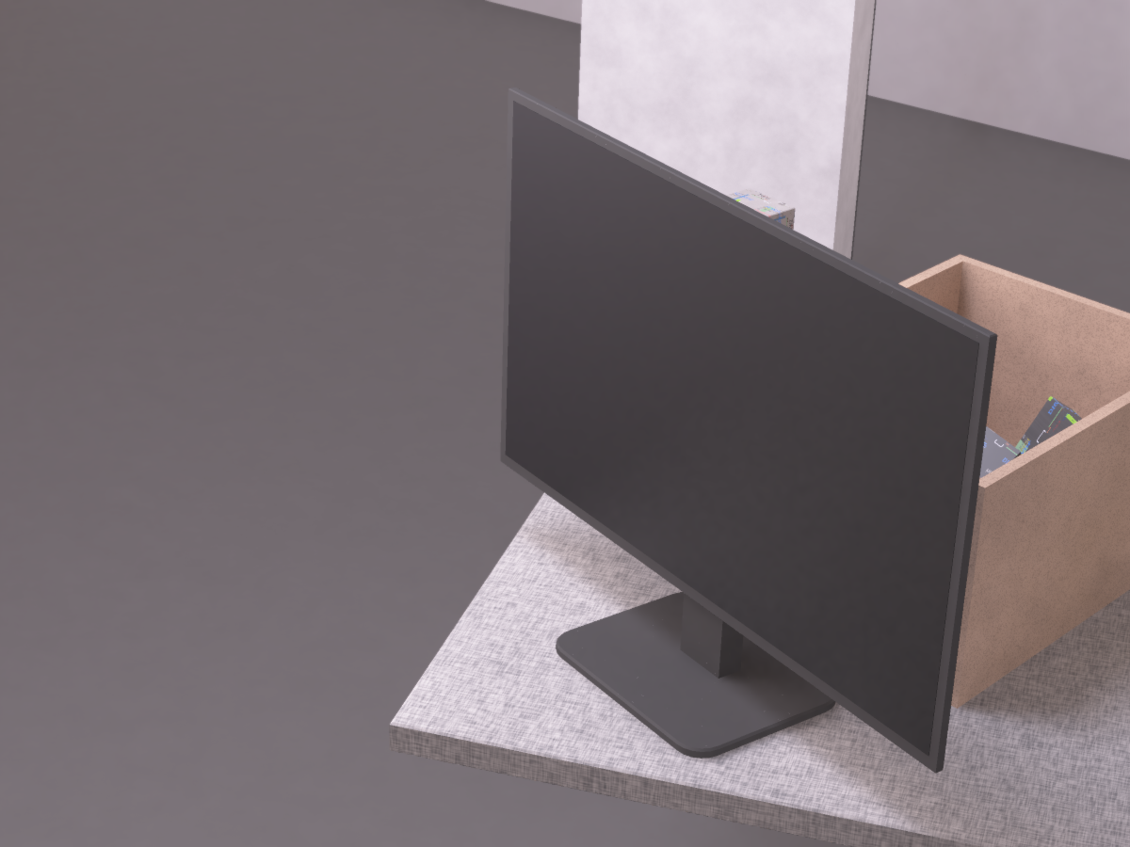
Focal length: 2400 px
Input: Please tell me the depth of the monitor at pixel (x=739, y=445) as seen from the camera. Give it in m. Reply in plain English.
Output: From the viewpoint of this photo, the monitor at pixel (x=739, y=445) is 1.98 meters away.
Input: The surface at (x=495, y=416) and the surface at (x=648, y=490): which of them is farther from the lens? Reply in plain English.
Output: Of the surface at (x=495, y=416) and the surface at (x=648, y=490), the more remote from the camera is the surface at (x=495, y=416).
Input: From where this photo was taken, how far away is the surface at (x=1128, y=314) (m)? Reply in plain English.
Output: Measured from the camera, the surface at (x=1128, y=314) is 2.32 meters away.
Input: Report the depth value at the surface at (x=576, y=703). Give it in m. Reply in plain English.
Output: The surface at (x=576, y=703) has a depth from the camera of 2.08 meters.
